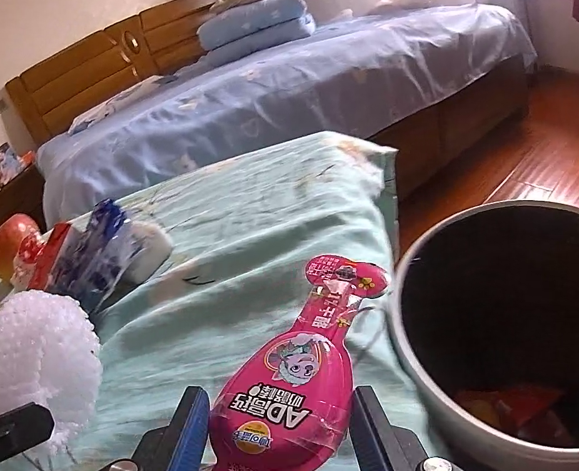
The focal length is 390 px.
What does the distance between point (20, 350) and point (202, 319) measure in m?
0.115

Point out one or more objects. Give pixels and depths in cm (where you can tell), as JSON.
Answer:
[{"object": "glossy pink plastic packet", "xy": [287, 400], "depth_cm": 10.6}, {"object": "trash bin", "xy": [543, 431], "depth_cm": 22.6}, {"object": "smooth-walled bin", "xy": [431, 368]}]

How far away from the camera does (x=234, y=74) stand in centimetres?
77.2

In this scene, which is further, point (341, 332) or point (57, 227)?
point (57, 227)

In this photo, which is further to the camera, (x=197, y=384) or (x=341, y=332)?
(x=197, y=384)

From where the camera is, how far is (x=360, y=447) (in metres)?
0.095

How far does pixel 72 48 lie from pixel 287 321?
2685mm

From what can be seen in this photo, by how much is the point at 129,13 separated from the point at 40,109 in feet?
3.010

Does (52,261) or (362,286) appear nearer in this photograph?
(362,286)

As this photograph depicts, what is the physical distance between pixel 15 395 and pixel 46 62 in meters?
2.656

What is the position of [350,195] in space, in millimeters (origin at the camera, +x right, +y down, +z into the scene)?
(50, -33, 313)

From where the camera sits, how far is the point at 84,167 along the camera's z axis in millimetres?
609

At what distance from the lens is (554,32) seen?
169.8cm

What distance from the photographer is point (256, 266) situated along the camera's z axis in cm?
25.9

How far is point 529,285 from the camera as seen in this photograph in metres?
0.272

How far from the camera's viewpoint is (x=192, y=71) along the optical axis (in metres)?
2.040

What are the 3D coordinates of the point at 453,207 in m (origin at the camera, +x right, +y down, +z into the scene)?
(0.477, -0.092, 1.055)

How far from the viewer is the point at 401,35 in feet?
3.053
